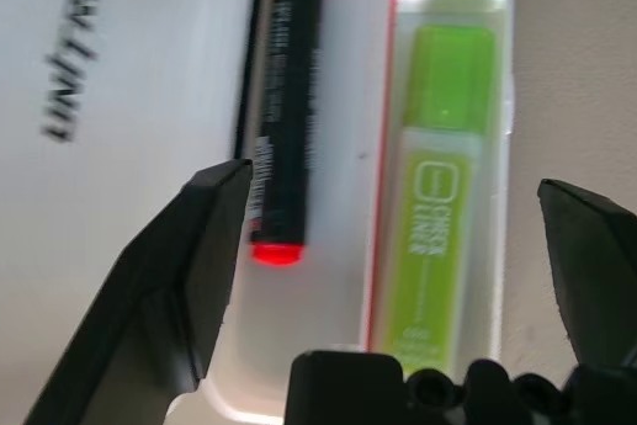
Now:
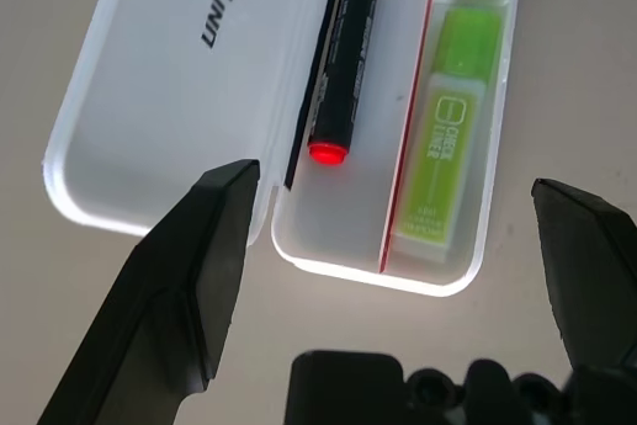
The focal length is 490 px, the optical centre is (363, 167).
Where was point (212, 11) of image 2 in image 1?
[58, 86]
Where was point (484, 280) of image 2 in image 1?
hidden
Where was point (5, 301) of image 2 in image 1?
out of view
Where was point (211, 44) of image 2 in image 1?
[64, 136]
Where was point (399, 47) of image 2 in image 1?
[356, 83]
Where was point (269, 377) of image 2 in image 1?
out of view
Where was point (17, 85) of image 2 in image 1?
out of view
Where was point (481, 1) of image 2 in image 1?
[463, 12]
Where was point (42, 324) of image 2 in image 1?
out of view
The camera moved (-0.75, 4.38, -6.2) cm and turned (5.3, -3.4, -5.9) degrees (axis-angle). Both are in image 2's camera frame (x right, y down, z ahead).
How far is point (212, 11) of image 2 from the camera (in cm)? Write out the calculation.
Match in image 1: (58, 86)
Lens distortion: small
Corrected for the turn = (58, 86) rotated by (-5.3, 3.4, 5.9) degrees = (108, 106)
Disparity in x = 108 - 212 = -104 px
Pixels from centre = 108 - 363 = -255 px
Depth = (focal length × move right - pixels from centre × move ahead) / disparity = (490 × (-0.75) - (-255) × (-6.2)) / (-104) = (-367.5 - 1581) / (-104) = -1948.5 / (-104) = 18.7 cm
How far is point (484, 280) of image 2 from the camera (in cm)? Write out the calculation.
Match in image 1: hidden, so can't triangulate
Depth ≈ 19.5 cm
